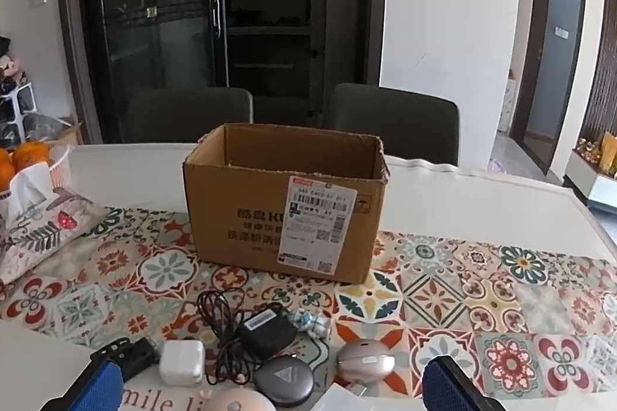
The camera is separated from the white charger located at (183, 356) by 354 mm.
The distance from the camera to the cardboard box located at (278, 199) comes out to 401 mm.
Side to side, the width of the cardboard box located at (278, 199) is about 227 mm.
